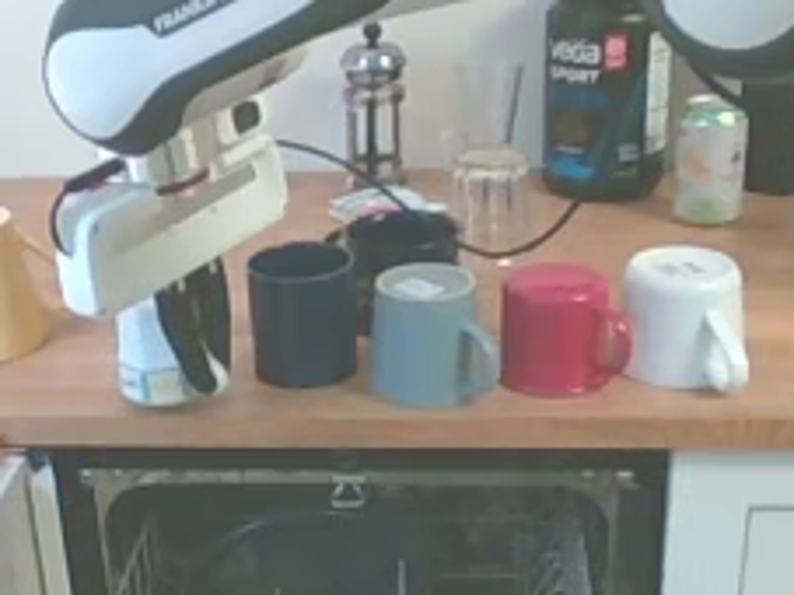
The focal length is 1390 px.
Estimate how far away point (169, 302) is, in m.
1.002
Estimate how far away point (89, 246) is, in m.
0.923
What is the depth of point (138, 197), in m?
0.946
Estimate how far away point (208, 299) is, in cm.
102.0
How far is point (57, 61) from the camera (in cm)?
80.1
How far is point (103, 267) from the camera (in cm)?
93.4
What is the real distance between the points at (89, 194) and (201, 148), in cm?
8.2
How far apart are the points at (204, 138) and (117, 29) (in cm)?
18.4
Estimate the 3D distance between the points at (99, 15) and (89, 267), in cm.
19.9
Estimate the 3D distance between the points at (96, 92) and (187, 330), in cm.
26.2
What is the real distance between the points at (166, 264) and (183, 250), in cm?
1.9
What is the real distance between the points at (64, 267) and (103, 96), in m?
0.180
